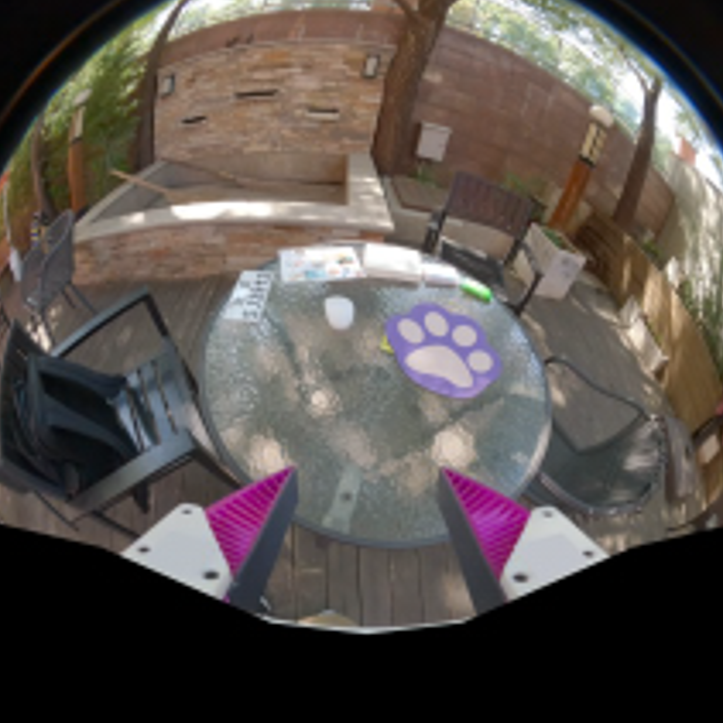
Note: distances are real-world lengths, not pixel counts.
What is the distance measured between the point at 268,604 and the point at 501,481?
3.081 ft

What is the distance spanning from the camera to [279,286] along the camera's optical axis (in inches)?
26.91

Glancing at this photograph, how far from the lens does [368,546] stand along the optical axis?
378mm

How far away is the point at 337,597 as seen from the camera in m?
0.824

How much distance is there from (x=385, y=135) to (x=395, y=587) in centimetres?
353.2

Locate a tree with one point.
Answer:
[416,66]

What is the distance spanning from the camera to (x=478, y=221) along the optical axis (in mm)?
1491

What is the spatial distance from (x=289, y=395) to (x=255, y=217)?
130.6 centimetres

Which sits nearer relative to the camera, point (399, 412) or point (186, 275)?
point (399, 412)

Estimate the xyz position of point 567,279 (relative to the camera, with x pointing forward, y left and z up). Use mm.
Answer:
(2122, -1819, 733)

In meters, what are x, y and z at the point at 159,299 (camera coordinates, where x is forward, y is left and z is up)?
(1.572, 1.301, 0.396)

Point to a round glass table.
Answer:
(258, 443)

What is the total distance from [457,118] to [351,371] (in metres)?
3.574

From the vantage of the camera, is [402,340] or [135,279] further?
[135,279]

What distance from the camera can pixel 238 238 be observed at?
1.509 m

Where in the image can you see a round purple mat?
(450, 347)

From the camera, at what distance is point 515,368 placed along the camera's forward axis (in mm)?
641

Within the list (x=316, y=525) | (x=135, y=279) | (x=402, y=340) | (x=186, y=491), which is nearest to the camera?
(x=316, y=525)

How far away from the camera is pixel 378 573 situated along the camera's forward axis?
2.966 feet

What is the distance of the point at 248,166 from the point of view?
2.622 meters

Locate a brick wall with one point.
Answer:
(275, 101)
